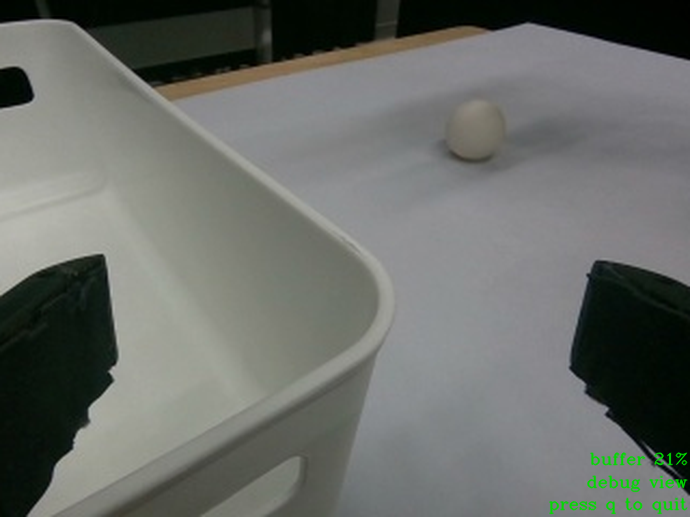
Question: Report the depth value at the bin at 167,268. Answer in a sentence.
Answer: The bin at 167,268 has a depth from the camera of 8.8 inches.

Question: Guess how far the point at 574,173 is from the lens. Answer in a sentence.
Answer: The point at 574,173 appears at a camera distance of 13.5 inches.

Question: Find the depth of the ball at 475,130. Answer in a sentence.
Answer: From the viewpoint of this photo, the ball at 475,130 is 12.7 inches away.

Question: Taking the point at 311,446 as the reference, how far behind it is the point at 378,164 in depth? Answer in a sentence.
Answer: The depth gap between the point at 311,446 and the farther point at 378,164 is 9.7 inches.

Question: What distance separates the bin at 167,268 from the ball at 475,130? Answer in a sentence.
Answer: The straight-line distance between the bin at 167,268 and the ball at 475,130 is 8.7 inches.

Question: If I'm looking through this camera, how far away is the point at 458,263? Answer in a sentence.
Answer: The image puts the point at 458,263 at a depth of 10.0 inches.

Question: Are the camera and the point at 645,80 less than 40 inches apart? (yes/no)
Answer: Yes.

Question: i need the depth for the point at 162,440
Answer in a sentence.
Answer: Relative to the camera, the point at 162,440 sits at a depth of 6.4 inches.

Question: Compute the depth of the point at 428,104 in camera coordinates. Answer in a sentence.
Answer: Measured from the camera, the point at 428,104 is 16.7 inches away.

